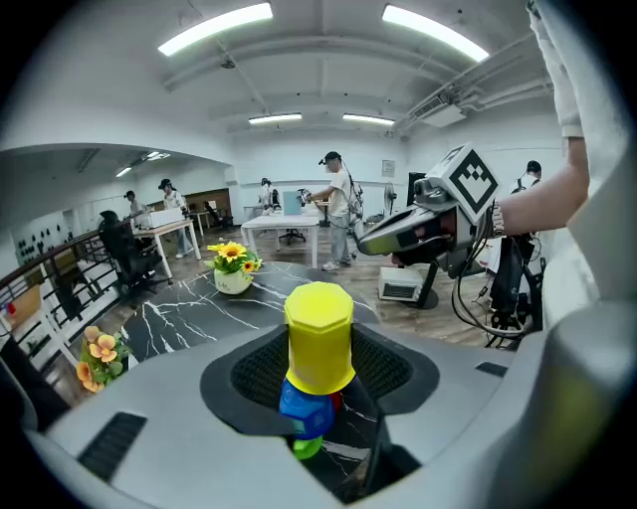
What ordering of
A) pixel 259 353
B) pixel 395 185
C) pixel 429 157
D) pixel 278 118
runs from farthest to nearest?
1. pixel 395 185
2. pixel 429 157
3. pixel 278 118
4. pixel 259 353

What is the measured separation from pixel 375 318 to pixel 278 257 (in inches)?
97.42

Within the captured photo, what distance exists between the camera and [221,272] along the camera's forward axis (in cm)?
43.9

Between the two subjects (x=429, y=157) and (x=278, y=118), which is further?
(x=429, y=157)

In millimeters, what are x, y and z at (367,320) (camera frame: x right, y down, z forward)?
(133, 186, 379)

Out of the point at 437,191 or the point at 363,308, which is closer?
the point at 437,191

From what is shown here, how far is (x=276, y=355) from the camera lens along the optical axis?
72 mm

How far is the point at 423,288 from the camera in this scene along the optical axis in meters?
1.320

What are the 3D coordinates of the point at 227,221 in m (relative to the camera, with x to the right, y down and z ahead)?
(-3.103, -1.065, 4.612)

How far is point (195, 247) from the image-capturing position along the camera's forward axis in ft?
7.901

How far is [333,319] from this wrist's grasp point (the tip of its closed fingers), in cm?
2.7

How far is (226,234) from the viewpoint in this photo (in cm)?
422.5

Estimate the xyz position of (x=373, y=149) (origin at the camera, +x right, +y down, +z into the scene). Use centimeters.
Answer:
(186.0, -349.3, 435.3)

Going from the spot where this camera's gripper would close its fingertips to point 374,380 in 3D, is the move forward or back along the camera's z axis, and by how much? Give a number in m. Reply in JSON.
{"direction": "back", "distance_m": 0.045}

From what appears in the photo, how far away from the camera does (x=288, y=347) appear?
8.8 centimetres

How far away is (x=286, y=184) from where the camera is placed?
4675mm

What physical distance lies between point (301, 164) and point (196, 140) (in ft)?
10.076

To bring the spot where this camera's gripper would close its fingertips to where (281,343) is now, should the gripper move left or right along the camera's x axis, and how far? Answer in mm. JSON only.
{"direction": "left", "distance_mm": 30}

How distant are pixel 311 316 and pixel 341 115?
210.43 inches

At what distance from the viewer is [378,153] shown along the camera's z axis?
14.466ft

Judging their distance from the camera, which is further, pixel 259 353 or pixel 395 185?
pixel 395 185

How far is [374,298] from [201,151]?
4.893 metres

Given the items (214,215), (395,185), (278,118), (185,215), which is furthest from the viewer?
(395,185)

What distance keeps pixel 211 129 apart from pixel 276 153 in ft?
6.830

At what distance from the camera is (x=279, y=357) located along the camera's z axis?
75 mm

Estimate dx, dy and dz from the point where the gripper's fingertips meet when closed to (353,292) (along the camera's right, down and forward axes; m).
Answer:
(0.112, 0.085, 0.387)

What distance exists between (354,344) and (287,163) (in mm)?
5344
